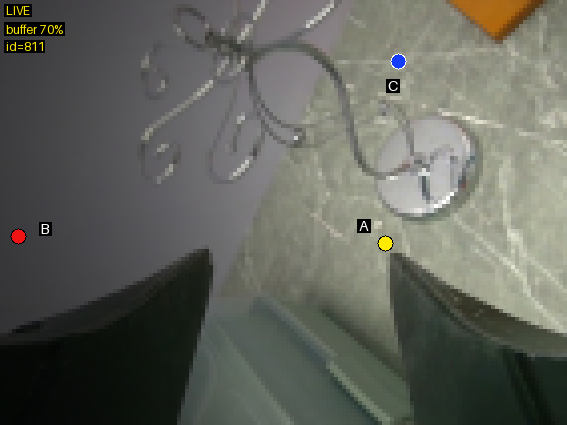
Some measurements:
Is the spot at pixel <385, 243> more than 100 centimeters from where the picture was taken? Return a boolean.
false
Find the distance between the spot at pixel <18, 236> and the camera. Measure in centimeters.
57.4 centimeters
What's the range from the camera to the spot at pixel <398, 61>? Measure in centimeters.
58.5 centimeters
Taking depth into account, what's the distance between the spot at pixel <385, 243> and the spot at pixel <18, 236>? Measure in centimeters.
52.5 centimeters
